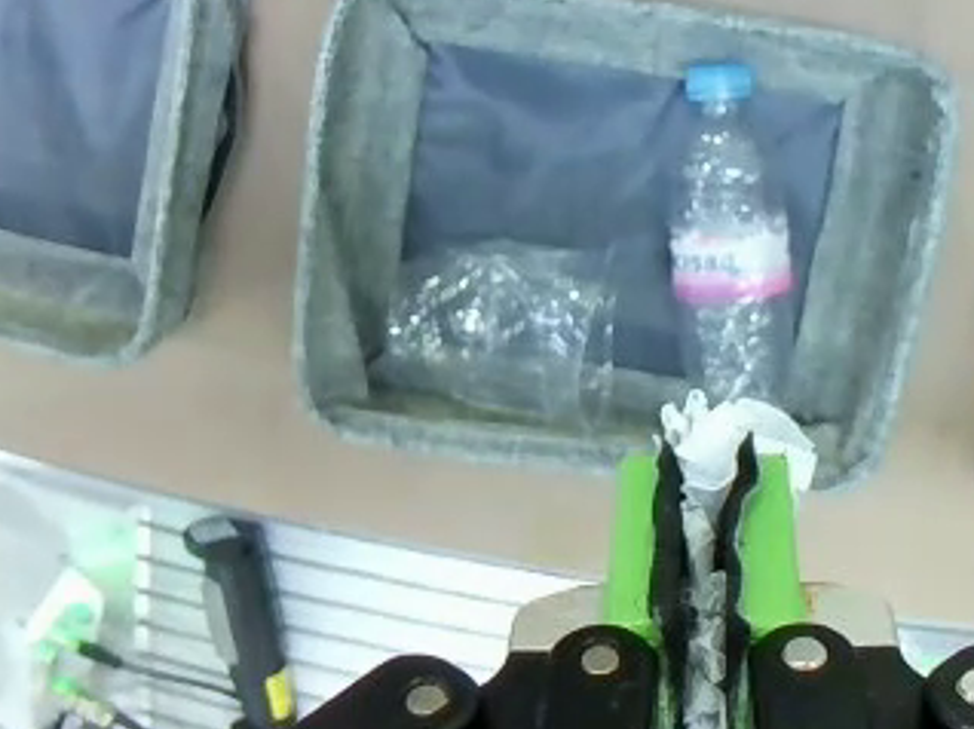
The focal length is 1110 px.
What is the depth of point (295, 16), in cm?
54.6
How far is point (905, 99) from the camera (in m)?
0.541
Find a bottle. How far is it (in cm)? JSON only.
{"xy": [727, 215], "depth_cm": 52.4}
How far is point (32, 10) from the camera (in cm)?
53.3
